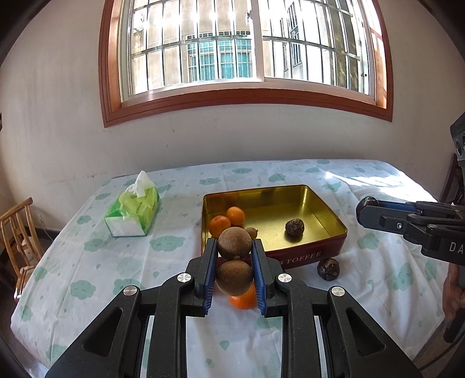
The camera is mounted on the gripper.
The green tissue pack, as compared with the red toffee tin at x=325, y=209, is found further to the left in the image.
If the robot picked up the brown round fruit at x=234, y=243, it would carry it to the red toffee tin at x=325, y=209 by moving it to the right in the frame.
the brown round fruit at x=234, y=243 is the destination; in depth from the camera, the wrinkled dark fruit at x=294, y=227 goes closer
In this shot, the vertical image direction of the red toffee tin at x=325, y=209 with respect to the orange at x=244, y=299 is up.
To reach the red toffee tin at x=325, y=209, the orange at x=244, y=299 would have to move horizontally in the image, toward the right.
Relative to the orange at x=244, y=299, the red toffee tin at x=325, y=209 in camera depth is farther.
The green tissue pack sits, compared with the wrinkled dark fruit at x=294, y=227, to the left in the photo.
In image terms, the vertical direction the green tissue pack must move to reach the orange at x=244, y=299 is down.
